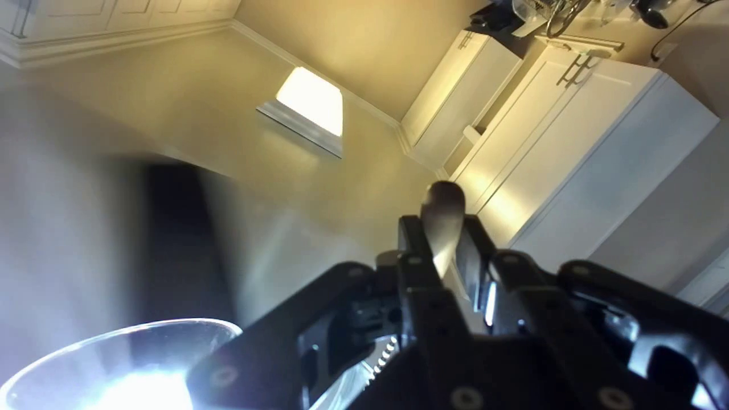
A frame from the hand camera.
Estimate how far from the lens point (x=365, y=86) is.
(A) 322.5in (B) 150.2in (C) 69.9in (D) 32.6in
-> B
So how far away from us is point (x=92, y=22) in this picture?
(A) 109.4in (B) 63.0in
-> B
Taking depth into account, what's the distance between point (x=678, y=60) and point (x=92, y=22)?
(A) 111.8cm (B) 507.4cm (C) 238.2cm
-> C
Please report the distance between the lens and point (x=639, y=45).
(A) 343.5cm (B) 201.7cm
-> B
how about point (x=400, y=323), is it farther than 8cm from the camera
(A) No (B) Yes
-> B
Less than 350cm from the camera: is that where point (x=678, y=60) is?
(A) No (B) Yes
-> B
